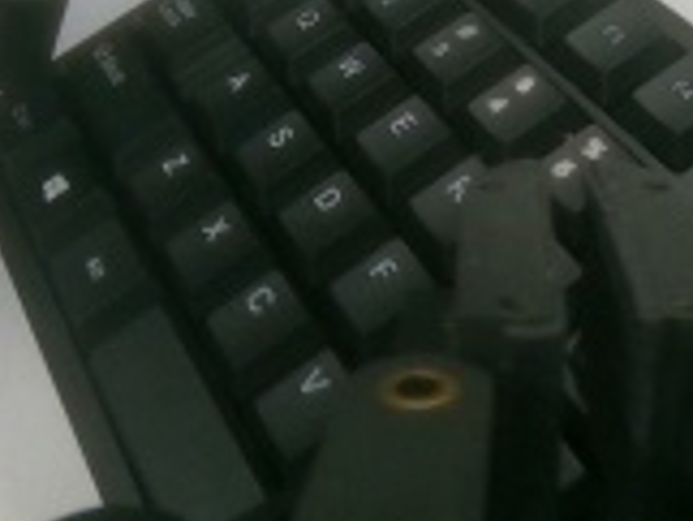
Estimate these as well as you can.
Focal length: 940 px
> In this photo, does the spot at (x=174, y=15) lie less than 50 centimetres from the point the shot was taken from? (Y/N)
Y
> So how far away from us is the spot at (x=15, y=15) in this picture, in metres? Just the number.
0.176
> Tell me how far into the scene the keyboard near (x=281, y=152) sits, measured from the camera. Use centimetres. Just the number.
17.3
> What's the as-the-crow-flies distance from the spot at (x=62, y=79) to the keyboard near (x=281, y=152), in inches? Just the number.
2.5
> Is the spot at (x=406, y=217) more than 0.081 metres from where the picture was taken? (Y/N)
Y
